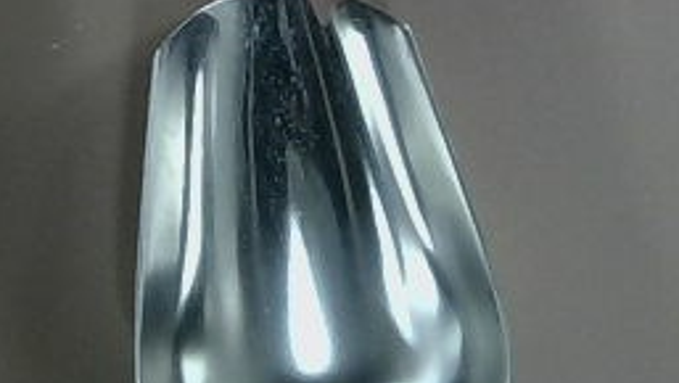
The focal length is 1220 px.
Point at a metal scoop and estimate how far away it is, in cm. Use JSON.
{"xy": [321, 334], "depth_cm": 32.8}
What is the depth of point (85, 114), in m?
0.34
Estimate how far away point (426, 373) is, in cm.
32.7
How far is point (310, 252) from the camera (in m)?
0.33
